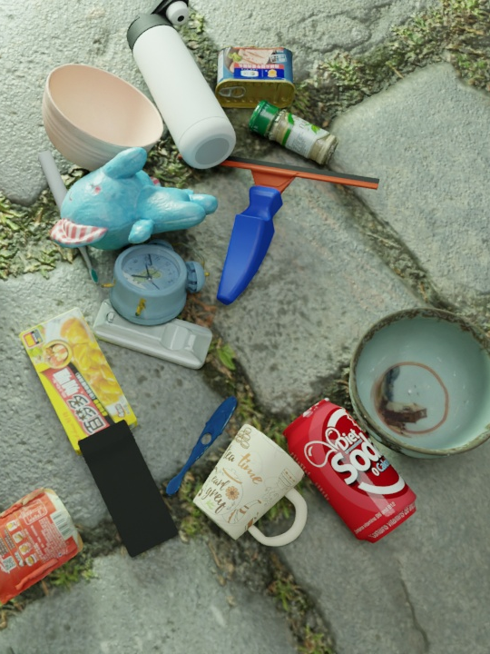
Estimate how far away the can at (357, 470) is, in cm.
86.3
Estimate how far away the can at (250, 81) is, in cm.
105.2
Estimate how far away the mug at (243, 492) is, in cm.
86.5
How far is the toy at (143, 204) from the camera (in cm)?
92.9
